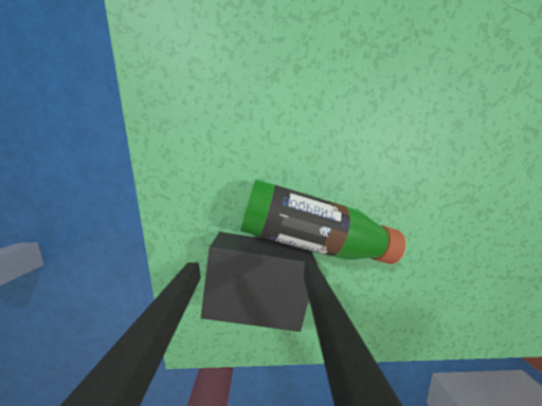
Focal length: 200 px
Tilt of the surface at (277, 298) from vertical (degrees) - 90 deg
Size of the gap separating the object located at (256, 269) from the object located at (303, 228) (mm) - 5 mm
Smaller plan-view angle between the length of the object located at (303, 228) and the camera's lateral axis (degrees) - 17 deg
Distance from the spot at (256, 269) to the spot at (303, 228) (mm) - 50 mm
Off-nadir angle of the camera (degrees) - 13 deg
